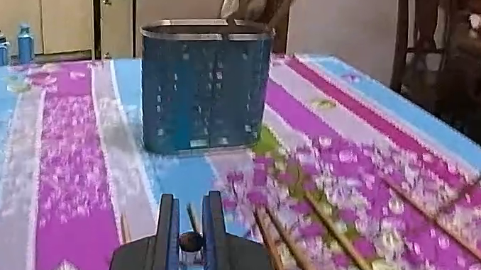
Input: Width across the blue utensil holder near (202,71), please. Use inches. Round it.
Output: Approx. 6 inches
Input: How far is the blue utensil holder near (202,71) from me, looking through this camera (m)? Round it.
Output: Approx. 0.48 metres
